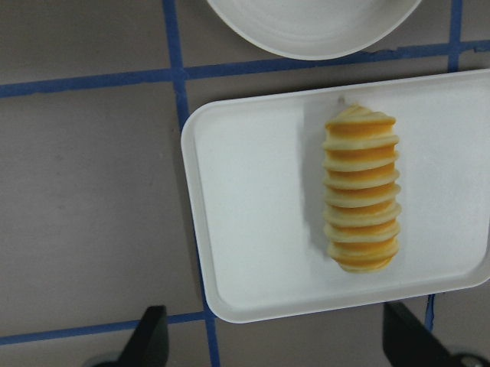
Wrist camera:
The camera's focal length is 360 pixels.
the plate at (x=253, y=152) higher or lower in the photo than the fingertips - higher
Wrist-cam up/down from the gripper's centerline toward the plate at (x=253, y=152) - up
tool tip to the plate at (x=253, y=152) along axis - 16.7 cm
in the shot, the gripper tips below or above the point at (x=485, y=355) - above
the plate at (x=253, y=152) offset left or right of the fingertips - 0.7 cm to the left
